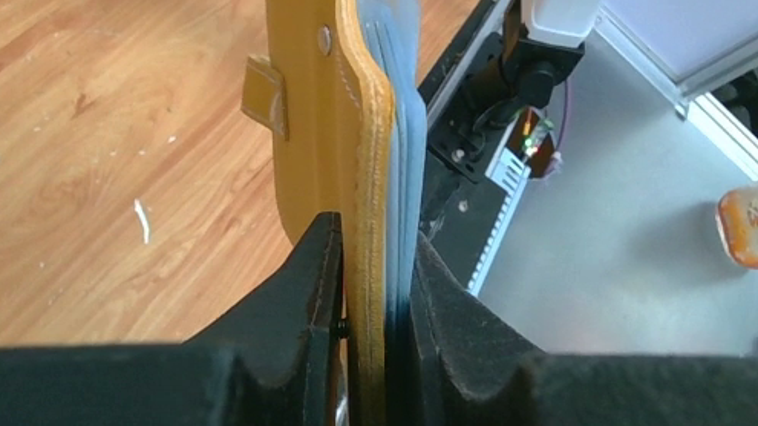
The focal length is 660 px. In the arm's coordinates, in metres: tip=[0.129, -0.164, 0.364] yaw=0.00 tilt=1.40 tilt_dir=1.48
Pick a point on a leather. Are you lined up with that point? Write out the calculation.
Leather: pixel (296, 85)
Going straight down, the gripper lands at: (118, 398)
Gap right in the image ≈ -0.020 m (measured in the arm's xy plane; from this camera angle, the point appears right of the landing spot)
Gap up in the image ≈ 0.034 m
Image right, in the arm's axes = (cos(yaw), sin(yaw)) = (cos(0.00), sin(0.00)) = (1.000, 0.000)
Image up, in the arm's axes = (-sin(yaw), cos(yaw)) = (0.000, 1.000)
Move = gap right * image right + gap up * image up = -0.020 * (1.000, 0.000) + 0.034 * (0.000, 1.000) = (-0.020, 0.034) m
Goal = tip + move = (0.129, -0.164) + (-0.020, 0.034) = (0.109, -0.130) m
Distance to move = sqrt((-0.020)^2 + 0.034^2) = 0.039 m
Lined up (within 0.02 m)? 0.039 >= 0.02, so no
